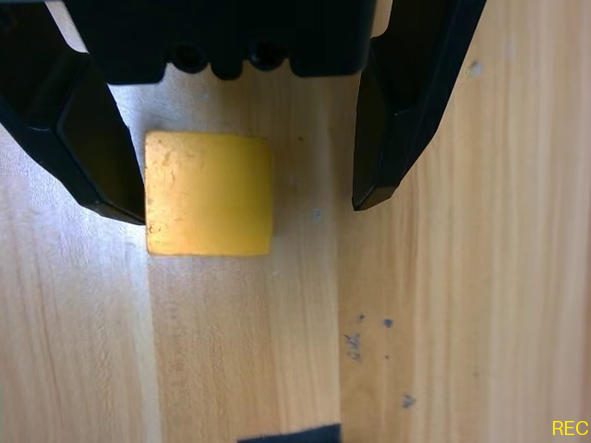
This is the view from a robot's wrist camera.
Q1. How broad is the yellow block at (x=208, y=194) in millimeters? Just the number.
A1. 38

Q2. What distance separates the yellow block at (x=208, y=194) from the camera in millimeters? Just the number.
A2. 112

